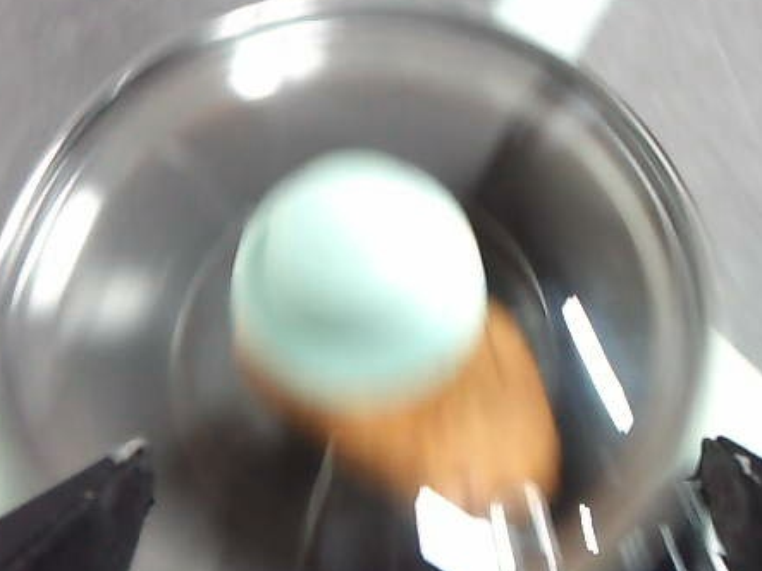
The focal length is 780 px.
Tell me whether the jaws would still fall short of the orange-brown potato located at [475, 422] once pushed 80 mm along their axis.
No.
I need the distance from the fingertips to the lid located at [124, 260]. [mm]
That's about 108 mm.
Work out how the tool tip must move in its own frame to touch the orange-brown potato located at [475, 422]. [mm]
You'd move 10 mm right, 21 mm down and 48 mm forward.
